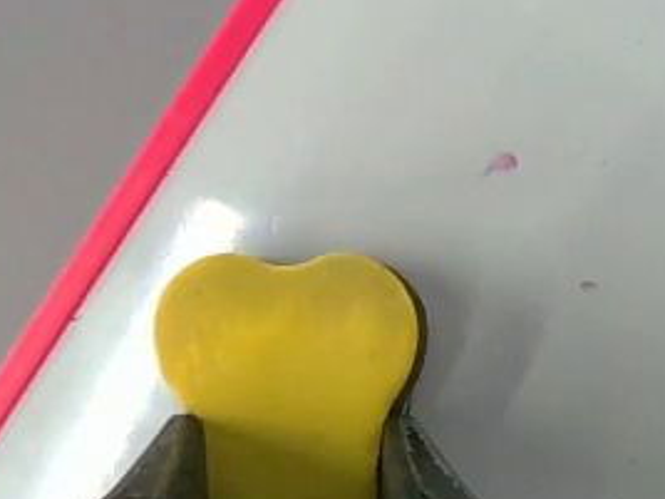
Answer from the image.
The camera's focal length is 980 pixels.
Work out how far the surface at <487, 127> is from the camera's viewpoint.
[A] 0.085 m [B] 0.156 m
B
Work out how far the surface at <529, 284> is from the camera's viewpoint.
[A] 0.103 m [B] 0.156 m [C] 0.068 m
B
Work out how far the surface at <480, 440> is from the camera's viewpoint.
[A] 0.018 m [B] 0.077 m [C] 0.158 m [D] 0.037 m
C
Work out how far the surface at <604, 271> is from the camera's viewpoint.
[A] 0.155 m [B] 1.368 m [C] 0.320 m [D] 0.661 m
A
